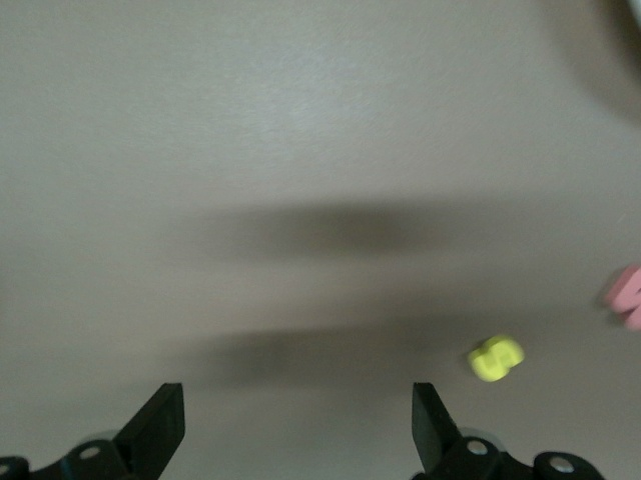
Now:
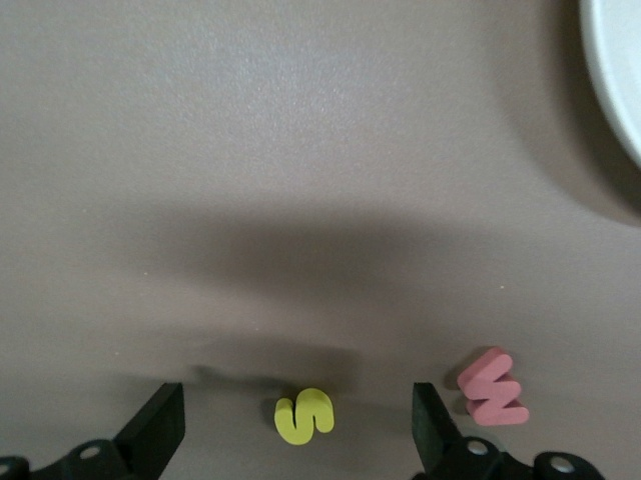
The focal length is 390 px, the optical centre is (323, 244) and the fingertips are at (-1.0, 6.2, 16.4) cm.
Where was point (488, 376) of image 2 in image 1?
[630, 291]
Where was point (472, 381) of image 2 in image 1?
[618, 297]
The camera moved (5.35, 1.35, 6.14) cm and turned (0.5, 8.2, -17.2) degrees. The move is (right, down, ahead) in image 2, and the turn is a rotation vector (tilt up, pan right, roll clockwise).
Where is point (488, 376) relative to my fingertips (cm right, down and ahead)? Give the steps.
Match in image 1: (630, 291)
Lens distortion: small, but the parallax is too slight for a reliable depth
Depth by eye ≈ 16.4 cm
Right of the camera = (x − centre x) × depth ÷ focal length = (488 − 323) × 16.4 ÷ 390 = 6.9 cm
Down from the camera = (y − centre y) × depth ÷ focal length = (376 − 244) × 16.4 ÷ 390 = 5.6 cm
From the fingertips = (right, down, depth) − fingertips = (6.9, 5.6, 16.4) − (-1.0, 6.2, 16.4) = (7.9, -0.6, 0.0) cm
Between the fingers? no
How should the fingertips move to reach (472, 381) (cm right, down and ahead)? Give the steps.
Match in image 1: (618, 297)
Lens distortion: too large to triangulate
Depth by eye ≈ 16.4 cm
Right of the camera = (x − centre x) × depth ÷ focal length = (472 − 323) × 16.4 ÷ 390 = 6.3 cm
Down from the camera = (y − centre y) × depth ÷ focal length = (381 − 244) × 16.4 ÷ 390 = 5.8 cm
From the fingertips = (right, down, depth) − fingertips = (6.3, 5.8, 16.4) − (-1.0, 6.2, 16.4) = (7.3, -0.4, 0.0) cm
Between the fingers? no
